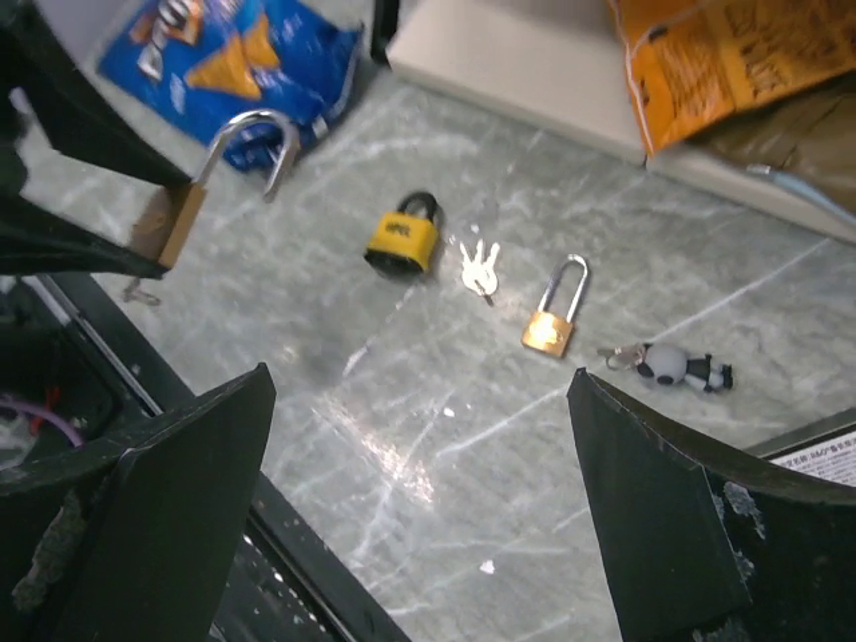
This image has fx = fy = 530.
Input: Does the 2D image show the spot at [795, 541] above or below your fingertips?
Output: below
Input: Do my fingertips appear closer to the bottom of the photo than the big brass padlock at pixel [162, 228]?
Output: yes
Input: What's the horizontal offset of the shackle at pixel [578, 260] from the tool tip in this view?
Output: 10.6 centimeters right
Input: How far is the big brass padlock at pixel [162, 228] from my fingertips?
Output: 21.9 centimeters
